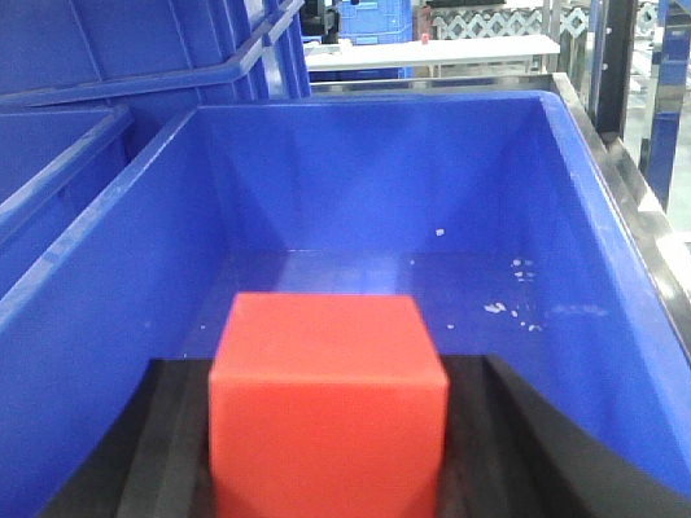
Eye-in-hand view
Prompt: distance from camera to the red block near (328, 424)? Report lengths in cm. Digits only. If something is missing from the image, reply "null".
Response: 8

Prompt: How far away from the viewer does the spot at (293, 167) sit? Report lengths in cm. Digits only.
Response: 63

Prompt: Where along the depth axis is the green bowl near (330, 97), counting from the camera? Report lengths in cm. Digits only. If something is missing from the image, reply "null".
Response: null

